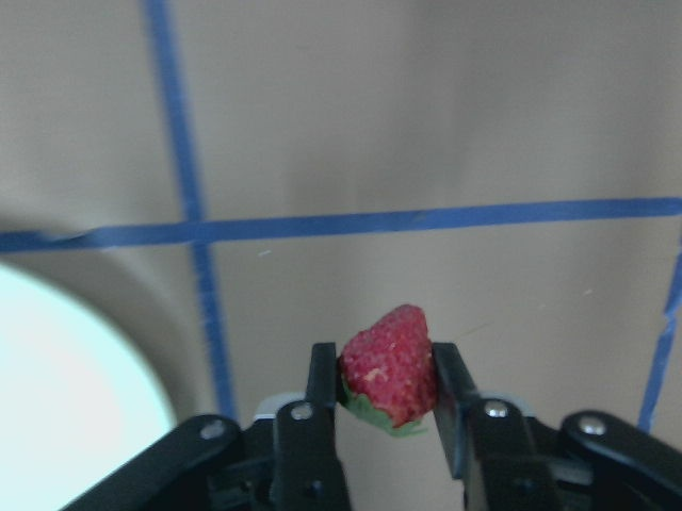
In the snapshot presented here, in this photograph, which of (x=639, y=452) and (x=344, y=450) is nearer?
(x=639, y=452)

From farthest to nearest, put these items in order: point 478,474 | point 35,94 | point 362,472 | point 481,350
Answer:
point 362,472
point 481,350
point 35,94
point 478,474

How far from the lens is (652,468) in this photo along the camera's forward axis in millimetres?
91

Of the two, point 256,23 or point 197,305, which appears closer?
point 256,23

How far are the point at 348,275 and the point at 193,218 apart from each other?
2.90 inches

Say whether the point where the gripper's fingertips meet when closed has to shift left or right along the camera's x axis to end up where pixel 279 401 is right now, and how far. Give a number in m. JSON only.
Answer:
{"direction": "left", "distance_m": 0.028}

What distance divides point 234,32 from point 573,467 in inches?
7.07

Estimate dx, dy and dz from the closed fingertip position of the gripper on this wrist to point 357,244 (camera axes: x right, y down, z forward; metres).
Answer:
(-0.008, -0.043, 0.068)

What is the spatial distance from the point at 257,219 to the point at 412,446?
0.15m

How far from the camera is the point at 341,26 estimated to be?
19.3 centimetres

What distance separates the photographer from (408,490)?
0.941 ft

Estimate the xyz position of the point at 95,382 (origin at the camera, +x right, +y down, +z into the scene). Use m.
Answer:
(-0.116, 0.059, 0.226)

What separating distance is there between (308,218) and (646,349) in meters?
0.20

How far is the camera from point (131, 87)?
19.2cm

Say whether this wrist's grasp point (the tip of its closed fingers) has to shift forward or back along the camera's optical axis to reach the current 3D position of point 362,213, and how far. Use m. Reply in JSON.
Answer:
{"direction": "forward", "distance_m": 0.063}

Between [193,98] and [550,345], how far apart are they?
0.21 meters

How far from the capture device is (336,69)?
0.20 meters

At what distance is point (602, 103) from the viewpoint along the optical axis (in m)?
0.22

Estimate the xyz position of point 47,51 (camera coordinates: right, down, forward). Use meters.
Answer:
(-0.112, -0.075, 0.185)

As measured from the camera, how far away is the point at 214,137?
20.3 cm

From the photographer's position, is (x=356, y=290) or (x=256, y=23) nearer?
(x=256, y=23)

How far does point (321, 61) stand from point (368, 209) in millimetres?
65

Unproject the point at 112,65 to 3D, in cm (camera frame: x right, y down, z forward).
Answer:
(-9.0, -7.2, 18.9)

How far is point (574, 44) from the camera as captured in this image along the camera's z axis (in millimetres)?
206

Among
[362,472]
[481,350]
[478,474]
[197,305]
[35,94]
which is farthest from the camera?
[362,472]

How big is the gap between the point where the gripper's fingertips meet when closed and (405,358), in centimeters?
2.5

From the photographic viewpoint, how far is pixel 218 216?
0.706ft
